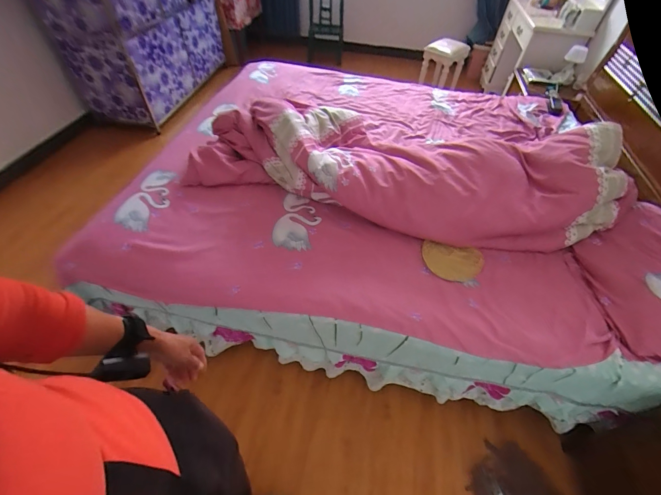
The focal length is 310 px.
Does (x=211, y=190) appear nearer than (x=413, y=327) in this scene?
No

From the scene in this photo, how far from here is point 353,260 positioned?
1.061 metres

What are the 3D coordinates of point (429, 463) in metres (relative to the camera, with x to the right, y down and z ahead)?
(0.343, 0.747, 1.080)

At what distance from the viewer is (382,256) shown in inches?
42.24

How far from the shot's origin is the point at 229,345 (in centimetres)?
129.9

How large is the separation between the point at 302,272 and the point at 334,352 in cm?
31.8

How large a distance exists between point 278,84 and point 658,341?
2141 mm

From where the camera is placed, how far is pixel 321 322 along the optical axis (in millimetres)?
985

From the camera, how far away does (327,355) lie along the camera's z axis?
1149 millimetres

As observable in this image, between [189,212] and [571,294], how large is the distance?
1.353 meters

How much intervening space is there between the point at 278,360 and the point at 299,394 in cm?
15.5

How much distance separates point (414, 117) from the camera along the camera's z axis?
6.303ft

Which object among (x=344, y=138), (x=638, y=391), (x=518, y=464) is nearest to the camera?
(x=638, y=391)

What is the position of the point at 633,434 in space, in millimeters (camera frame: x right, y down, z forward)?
(918, 566, 946)

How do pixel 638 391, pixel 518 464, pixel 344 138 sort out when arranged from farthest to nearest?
pixel 344 138
pixel 518 464
pixel 638 391

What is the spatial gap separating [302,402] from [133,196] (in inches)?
41.27

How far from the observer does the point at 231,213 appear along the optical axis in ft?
3.894

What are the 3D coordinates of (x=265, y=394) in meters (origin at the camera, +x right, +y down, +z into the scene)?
(-0.252, 0.568, 1.211)

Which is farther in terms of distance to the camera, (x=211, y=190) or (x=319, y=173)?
(x=211, y=190)

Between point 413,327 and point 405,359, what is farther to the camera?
point 405,359

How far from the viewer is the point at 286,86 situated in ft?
6.750

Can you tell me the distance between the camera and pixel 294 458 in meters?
1.092

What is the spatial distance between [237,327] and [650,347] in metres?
1.277
